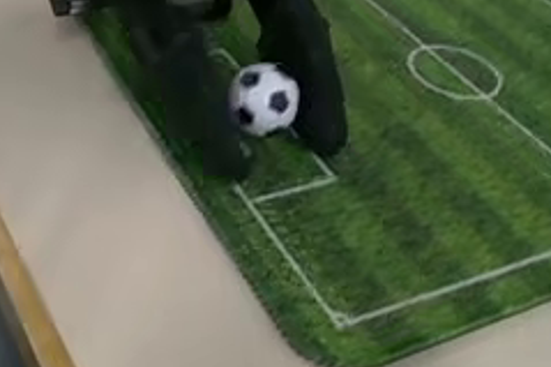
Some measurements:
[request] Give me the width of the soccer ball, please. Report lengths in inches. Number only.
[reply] 0.9
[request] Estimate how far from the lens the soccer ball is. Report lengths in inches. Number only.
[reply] 11.1
